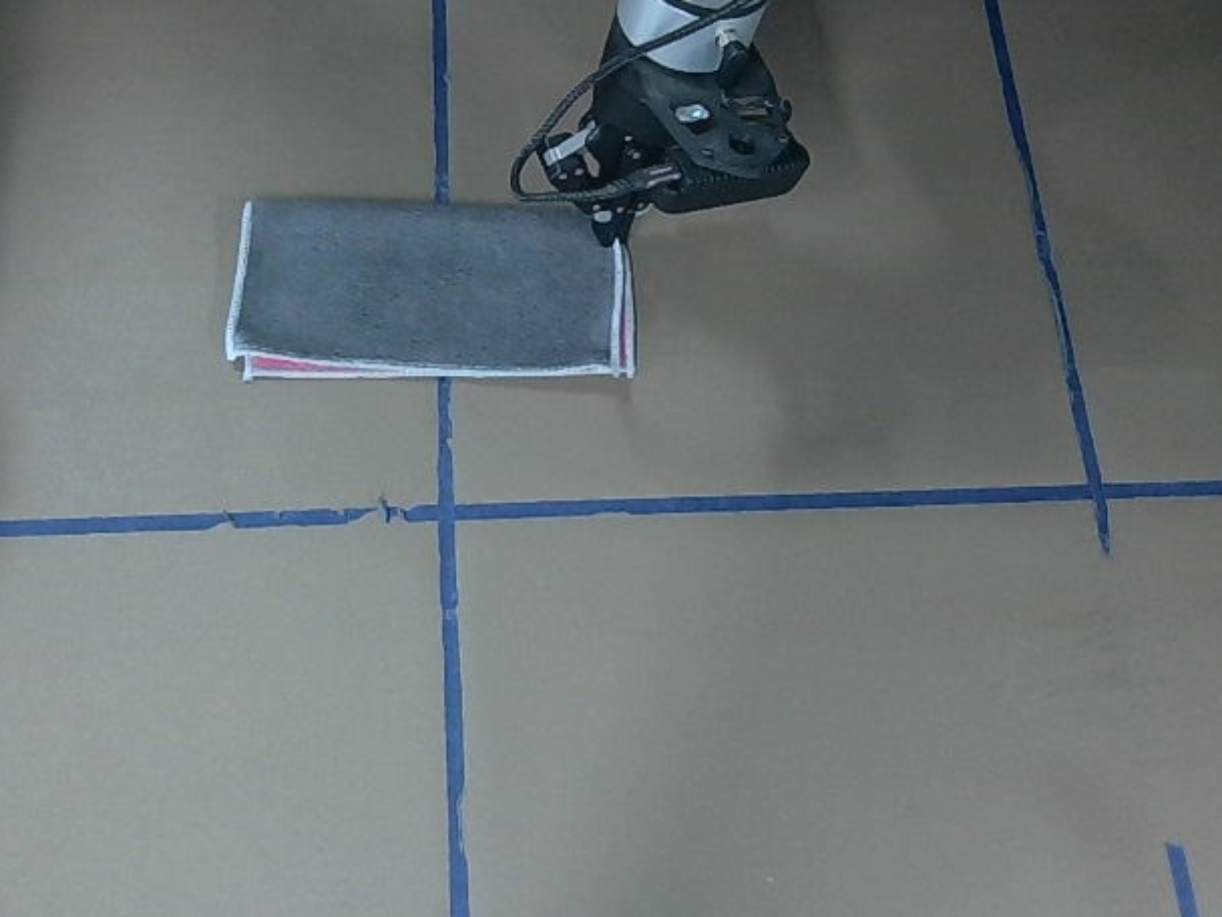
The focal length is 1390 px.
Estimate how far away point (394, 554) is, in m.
0.82
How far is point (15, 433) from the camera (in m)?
0.84
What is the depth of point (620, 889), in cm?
75.1
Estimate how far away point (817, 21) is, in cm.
100.1
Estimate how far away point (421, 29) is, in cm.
97.5
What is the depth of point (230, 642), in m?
0.80
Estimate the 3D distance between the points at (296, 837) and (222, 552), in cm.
16.8
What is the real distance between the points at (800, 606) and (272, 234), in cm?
40.2
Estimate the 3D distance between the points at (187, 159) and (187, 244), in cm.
6.4
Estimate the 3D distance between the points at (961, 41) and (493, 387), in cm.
43.0
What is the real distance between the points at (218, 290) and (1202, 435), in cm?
63.3
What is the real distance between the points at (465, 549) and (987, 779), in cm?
32.4
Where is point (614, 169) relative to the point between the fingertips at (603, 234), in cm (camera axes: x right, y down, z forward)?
0.2, -3.2, -7.8
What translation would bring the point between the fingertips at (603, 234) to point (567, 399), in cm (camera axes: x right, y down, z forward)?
-2.4, 10.6, -3.7
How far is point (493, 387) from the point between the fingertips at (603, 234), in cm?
12.7
